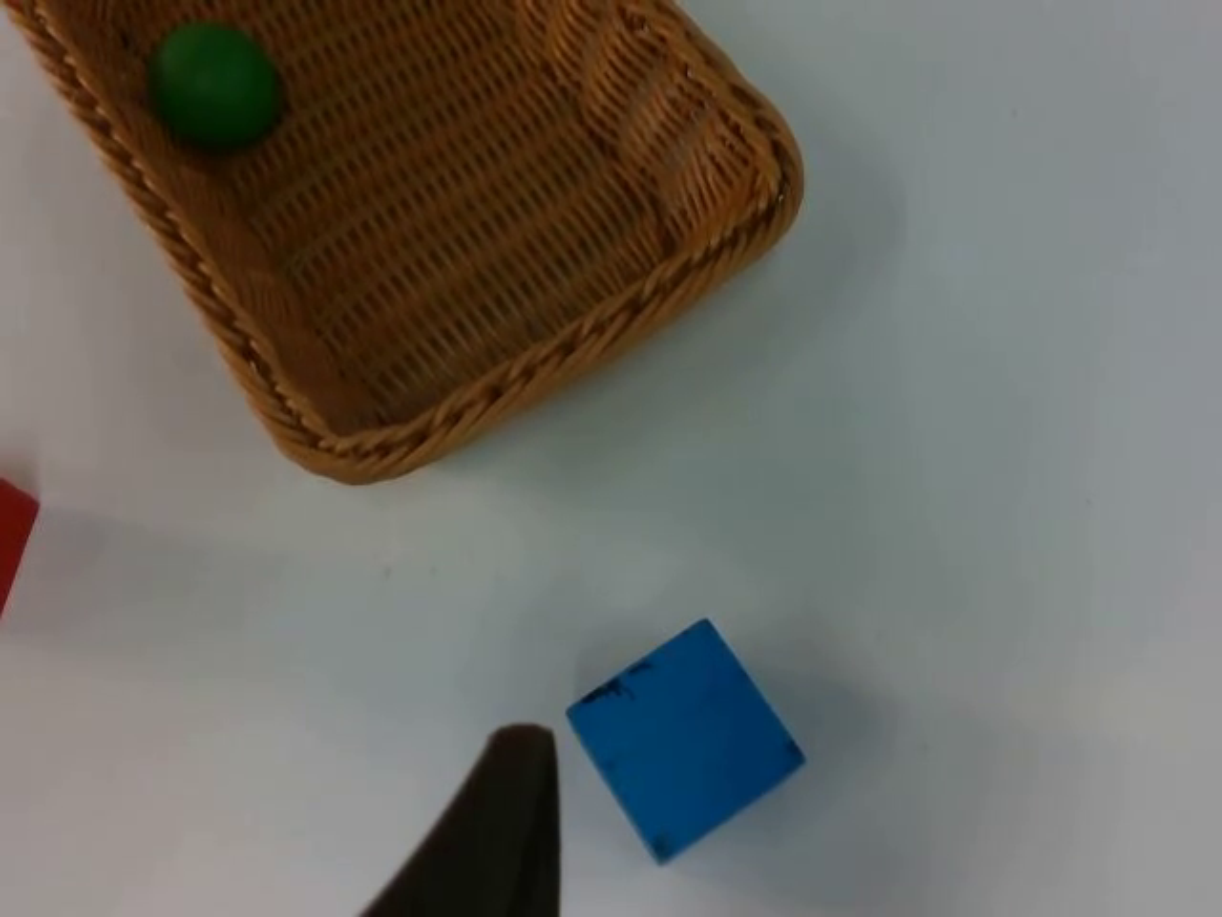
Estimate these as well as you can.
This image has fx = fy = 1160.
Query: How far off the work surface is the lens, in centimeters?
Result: approx. 38.2 cm
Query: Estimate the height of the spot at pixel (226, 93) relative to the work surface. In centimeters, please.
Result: approx. 4.5 cm
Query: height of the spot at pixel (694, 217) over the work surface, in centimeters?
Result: approx. 1.9 cm
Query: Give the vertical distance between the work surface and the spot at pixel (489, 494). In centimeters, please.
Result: approx. 0.0 cm
